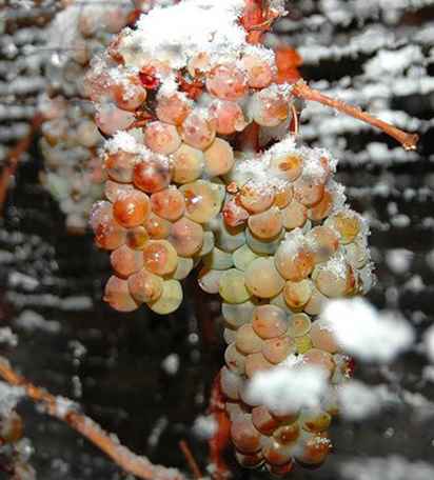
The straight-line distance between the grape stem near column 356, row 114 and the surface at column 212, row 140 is 52 mm.
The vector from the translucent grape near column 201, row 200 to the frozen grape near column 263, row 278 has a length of 35 mm.
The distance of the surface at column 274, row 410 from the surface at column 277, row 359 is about 24 mm.
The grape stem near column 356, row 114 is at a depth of 383 mm.
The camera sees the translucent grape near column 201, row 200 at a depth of 378 mm.
